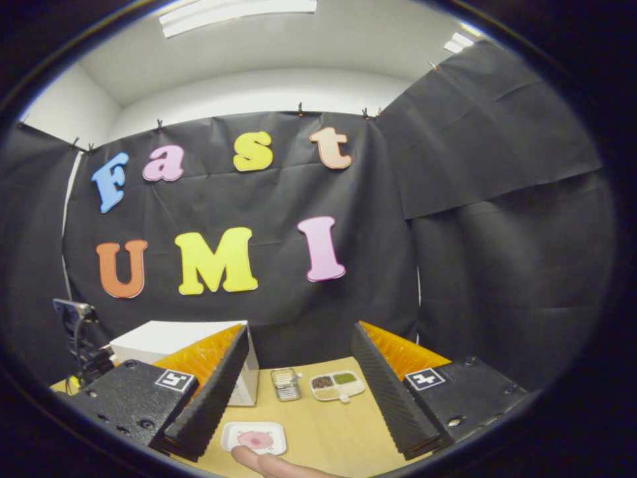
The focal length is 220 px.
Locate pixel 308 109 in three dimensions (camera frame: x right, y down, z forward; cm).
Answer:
(-3.1, -85.7, 102.2)

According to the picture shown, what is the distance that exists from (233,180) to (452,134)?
97.4 centimetres

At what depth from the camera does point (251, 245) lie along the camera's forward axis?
0.841 m

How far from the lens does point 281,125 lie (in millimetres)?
945

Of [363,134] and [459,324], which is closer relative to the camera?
[459,324]

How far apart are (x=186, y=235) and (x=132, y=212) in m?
0.330

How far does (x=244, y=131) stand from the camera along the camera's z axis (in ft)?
2.921

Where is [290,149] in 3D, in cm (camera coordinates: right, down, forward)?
(-12.3, -50.1, 94.9)

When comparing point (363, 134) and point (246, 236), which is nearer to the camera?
point (246, 236)

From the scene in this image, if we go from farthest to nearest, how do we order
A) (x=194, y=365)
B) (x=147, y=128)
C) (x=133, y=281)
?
(x=147, y=128)
(x=133, y=281)
(x=194, y=365)

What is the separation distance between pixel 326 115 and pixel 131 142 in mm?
1122

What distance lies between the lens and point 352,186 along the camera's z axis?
94.7 centimetres

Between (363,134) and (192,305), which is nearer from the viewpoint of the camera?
(192,305)

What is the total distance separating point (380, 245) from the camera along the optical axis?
94.4 centimetres

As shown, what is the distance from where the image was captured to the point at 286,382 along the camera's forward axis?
1.612 feet

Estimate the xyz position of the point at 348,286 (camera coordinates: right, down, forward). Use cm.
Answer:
(13.4, 23.1, 89.3)

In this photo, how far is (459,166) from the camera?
64.4 centimetres

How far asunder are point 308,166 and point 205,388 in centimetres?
98.7

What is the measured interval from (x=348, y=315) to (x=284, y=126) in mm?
1087

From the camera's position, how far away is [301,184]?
914mm

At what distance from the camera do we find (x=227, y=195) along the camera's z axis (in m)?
0.846

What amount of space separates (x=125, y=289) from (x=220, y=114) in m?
1.113

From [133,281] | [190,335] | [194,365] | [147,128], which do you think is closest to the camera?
[194,365]
